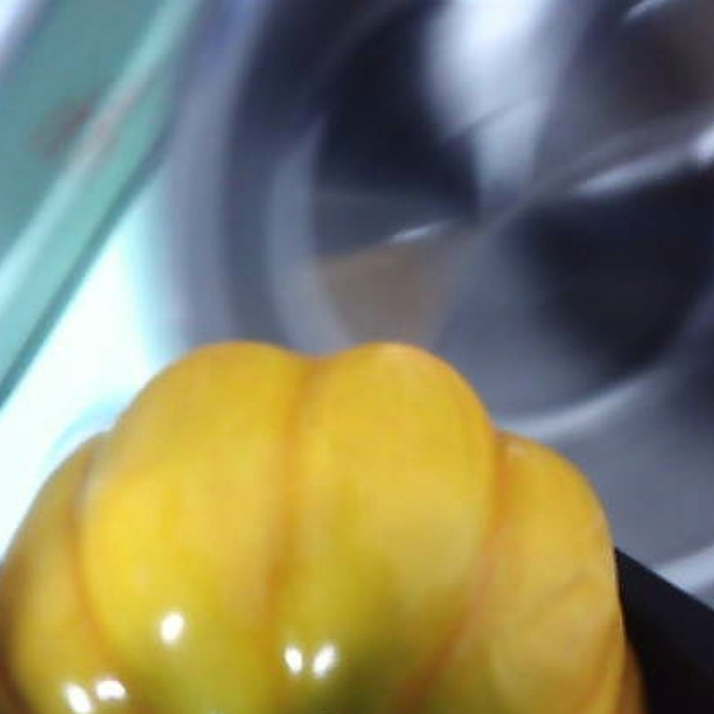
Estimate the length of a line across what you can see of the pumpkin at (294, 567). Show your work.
Physical size ≈ 7.0 cm
Edge pixels: (2, 567), (613, 567)
Apparent size = 613 − 2 = 611 px
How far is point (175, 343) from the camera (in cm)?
22.4
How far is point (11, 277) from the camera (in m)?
0.19
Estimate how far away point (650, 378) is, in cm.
21.5
